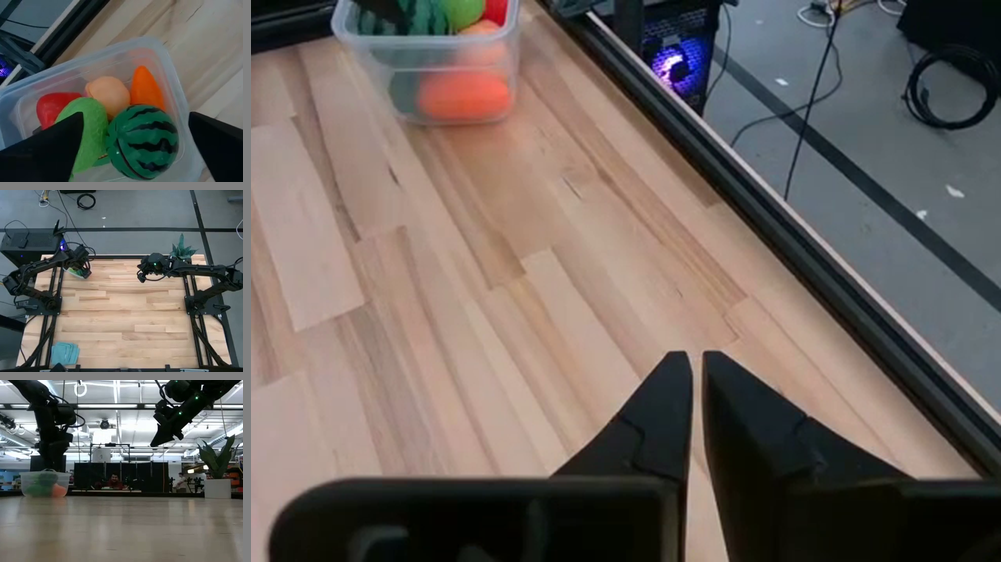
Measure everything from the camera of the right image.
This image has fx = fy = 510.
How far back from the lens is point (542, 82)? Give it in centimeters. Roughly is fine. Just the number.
46
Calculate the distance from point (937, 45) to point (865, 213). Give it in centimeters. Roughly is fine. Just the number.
99
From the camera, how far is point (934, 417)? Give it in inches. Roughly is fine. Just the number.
11
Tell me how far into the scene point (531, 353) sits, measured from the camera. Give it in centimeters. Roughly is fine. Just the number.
31
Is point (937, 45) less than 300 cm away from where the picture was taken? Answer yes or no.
yes
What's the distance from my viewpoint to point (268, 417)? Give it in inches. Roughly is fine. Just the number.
11
